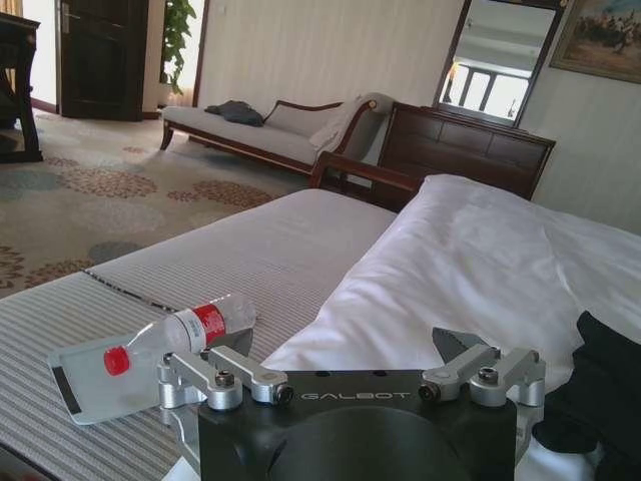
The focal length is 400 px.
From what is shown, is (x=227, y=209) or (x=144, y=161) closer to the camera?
(x=227, y=209)

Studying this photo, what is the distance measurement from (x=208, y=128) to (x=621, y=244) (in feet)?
9.79

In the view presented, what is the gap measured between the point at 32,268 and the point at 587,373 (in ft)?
5.47

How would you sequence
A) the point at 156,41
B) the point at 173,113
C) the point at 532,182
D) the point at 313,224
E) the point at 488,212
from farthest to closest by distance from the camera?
the point at 156,41, the point at 173,113, the point at 532,182, the point at 313,224, the point at 488,212

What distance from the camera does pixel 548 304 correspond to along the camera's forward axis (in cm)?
54.9

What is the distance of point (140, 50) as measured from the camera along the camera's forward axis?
4.11 meters

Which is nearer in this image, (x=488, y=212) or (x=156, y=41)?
(x=488, y=212)

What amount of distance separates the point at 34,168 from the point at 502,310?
2.72m

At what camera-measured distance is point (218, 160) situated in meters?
3.56

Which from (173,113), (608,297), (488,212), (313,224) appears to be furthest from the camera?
(173,113)

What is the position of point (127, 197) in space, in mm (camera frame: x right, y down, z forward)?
(-1112, -277, 2244)

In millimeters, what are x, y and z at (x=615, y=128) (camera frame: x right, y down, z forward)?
(2167, -871, 2899)

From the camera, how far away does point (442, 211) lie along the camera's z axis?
1.02m

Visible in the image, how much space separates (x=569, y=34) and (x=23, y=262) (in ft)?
11.78

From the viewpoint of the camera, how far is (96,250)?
1.64 metres

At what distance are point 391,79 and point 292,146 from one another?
107.2 cm

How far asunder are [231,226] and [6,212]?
138.1cm

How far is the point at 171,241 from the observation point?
898 mm

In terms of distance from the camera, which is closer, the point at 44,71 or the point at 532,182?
the point at 532,182

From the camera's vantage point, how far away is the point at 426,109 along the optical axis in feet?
9.79

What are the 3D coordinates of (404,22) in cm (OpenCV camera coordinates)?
(66.8, -183.4, 321.3)

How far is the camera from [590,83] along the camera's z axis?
2885 mm

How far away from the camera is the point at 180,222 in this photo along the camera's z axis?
2.10 m
